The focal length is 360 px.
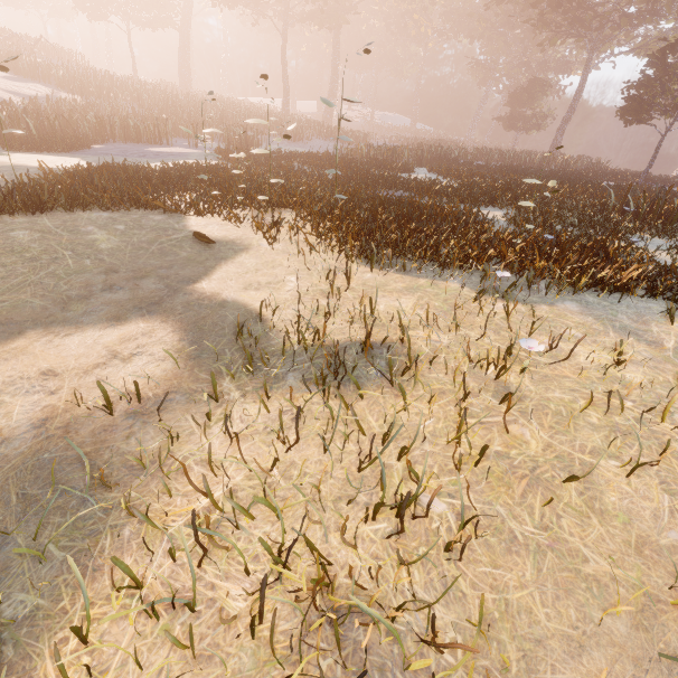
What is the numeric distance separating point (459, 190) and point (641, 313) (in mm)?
7732

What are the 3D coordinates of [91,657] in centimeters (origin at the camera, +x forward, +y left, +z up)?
(169, 119, -153)

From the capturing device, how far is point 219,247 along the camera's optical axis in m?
5.92

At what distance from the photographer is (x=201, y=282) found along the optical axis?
5.00 meters

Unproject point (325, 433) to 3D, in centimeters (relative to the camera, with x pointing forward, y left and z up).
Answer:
(292, 12, -78)

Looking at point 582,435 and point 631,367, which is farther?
point 631,367

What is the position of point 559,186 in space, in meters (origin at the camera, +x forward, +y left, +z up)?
(14.57, -8.86, 6.12)

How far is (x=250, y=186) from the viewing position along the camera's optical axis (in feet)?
28.5

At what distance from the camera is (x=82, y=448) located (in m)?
2.82

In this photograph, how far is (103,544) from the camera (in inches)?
86.6

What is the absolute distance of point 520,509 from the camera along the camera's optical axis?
7.66 feet

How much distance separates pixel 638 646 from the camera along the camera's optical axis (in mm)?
1779

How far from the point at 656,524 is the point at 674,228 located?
404 inches

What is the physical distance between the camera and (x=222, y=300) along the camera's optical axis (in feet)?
15.3

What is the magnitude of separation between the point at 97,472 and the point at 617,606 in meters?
3.41

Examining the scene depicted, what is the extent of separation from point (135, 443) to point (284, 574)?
5.73 feet

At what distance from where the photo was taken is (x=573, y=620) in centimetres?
184

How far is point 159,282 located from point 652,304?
271 inches

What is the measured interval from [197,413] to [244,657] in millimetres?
1881

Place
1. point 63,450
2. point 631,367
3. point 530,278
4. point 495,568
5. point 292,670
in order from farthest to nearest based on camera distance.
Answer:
point 530,278, point 631,367, point 63,450, point 495,568, point 292,670

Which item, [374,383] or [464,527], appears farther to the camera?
[374,383]

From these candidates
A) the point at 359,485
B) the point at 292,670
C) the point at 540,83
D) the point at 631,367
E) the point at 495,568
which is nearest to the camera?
the point at 292,670

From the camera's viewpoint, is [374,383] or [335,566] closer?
[335,566]
